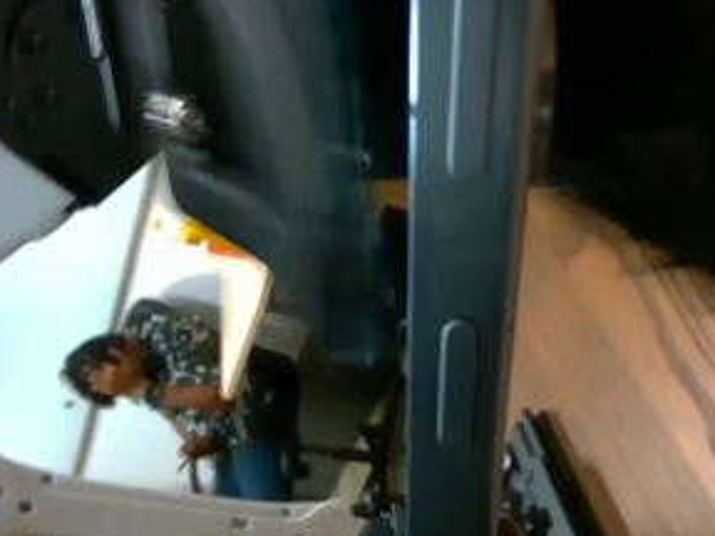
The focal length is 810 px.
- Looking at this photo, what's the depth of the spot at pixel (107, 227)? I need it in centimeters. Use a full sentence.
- The depth of the spot at pixel (107, 227) is 278.7 centimeters.
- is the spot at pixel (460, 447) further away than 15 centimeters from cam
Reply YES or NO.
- NO
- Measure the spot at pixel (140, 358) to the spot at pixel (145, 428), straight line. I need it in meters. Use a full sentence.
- Going straight from the spot at pixel (140, 358) to the spot at pixel (145, 428) covers 0.668 meters.
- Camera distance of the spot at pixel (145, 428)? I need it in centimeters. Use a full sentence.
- Along the camera's viewing axis, the spot at pixel (145, 428) is 310.1 centimeters out.
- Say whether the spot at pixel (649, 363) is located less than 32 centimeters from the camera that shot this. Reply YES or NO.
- NO
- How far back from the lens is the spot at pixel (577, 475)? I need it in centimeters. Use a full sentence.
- The z-distance from the camera to the spot at pixel (577, 475) is 52.0 centimeters.
